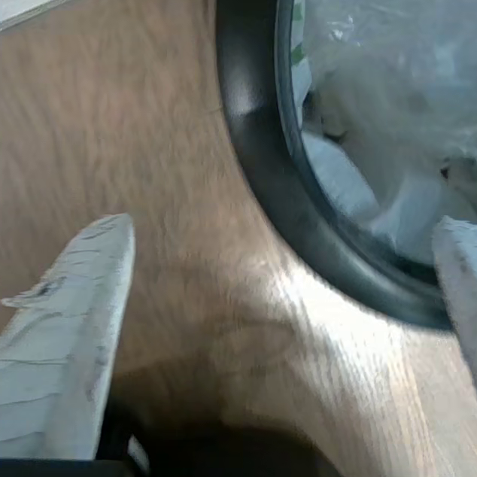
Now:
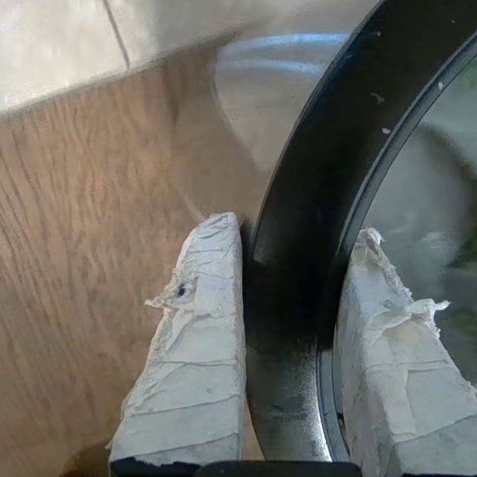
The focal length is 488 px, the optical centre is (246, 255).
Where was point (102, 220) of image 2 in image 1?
[120, 144]
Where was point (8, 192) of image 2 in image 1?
[17, 115]
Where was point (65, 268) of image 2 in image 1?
[83, 196]
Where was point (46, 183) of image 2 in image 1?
[56, 104]
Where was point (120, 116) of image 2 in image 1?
[133, 24]
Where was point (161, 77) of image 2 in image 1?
out of view
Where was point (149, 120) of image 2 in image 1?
[166, 27]
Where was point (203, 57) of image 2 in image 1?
out of view
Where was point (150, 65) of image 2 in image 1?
out of view
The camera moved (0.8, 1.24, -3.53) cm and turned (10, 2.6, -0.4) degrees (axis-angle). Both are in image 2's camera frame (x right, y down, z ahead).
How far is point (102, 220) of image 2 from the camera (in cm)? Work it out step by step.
Match in image 1: (120, 144)
Lens distortion: small
Corrected for the turn = (120, 144) rotated by (-10, -2.6, 0.4) degrees = (100, 229)
Disparity in y = 229 - 220 = 9 px, too small to triangulate
Depth: about 52.1 cm
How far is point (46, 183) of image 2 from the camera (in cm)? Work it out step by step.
Match in image 1: (56, 104)
Lens distortion: small
Corrected for the turn = (56, 104) rotated by (-10, -2.6, 0.4) degrees = (39, 190)
Disparity in x = 39 - 46 = -7 px, too small to triangulate
Depth: about 50.7 cm
